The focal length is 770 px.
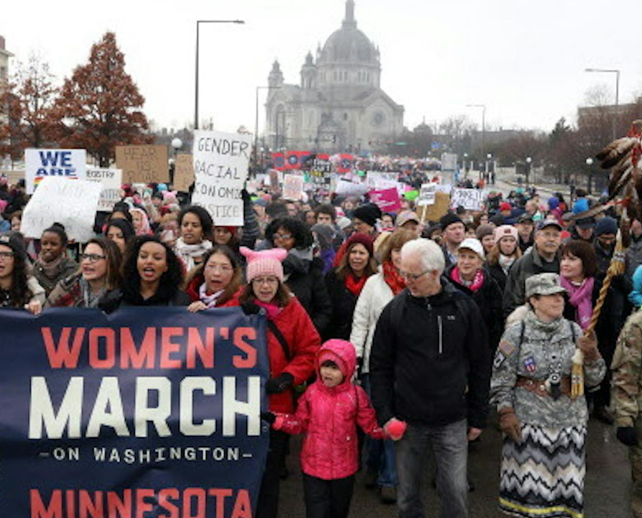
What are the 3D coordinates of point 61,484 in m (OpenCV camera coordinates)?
(-1.40, 1.22, 4.14)

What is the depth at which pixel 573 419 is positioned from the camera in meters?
4.47

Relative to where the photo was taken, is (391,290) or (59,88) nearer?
(391,290)

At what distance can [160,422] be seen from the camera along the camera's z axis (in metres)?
4.22

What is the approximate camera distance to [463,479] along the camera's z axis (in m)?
4.21

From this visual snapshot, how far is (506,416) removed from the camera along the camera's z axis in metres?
4.49

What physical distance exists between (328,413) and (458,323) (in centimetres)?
88

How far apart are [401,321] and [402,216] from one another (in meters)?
4.32

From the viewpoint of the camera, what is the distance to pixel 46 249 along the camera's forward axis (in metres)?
5.76

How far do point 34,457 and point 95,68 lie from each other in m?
33.9

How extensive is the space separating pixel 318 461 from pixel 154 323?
1.21 m

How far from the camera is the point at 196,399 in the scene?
4.28 metres

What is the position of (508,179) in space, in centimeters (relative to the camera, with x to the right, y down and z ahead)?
(1569, -665, 6415)

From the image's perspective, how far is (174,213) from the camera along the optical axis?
878 cm

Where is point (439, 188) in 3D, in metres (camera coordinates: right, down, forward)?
(2.68, -1.61, 17.38)

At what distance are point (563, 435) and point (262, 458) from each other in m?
1.74

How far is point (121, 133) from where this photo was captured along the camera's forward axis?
35.7 metres

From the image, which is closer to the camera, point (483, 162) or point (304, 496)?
point (304, 496)

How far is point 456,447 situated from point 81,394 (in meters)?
2.08

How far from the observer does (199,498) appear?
13.8 feet

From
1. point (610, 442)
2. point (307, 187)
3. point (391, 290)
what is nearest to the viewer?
point (391, 290)

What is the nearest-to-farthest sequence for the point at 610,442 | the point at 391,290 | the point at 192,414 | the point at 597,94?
the point at 192,414 < the point at 391,290 < the point at 610,442 < the point at 597,94

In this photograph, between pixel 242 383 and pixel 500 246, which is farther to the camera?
pixel 500 246
